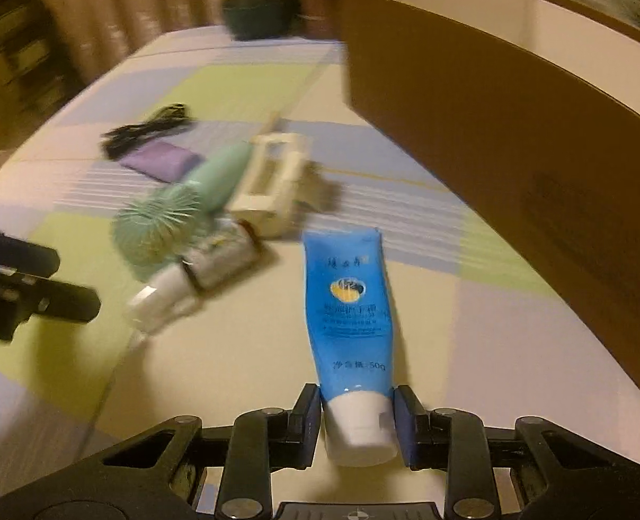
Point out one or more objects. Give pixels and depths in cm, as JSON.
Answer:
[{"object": "blue tube", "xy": [348, 298], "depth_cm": 17.3}, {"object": "brown open box", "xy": [543, 144], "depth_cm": 16.6}]

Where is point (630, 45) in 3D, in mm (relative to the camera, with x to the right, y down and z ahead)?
(284, -218, 250)

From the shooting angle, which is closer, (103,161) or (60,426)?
(60,426)

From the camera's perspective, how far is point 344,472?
0.496ft

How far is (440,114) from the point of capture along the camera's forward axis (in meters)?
0.235

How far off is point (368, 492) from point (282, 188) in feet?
0.572

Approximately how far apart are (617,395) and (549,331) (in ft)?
0.173

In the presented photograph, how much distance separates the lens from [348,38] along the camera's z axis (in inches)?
11.54

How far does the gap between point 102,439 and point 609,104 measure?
0.284m

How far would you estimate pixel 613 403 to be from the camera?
0.150m

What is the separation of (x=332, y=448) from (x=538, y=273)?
162 mm

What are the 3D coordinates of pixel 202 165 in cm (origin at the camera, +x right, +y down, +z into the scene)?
(-8.5, -6.9, 27.4)

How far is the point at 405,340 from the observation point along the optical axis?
19.1 cm

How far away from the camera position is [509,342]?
182mm

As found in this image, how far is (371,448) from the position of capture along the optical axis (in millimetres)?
117

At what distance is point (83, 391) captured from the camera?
0.191m

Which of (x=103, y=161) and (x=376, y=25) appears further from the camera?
(x=103, y=161)

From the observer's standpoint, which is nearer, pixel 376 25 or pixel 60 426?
pixel 60 426
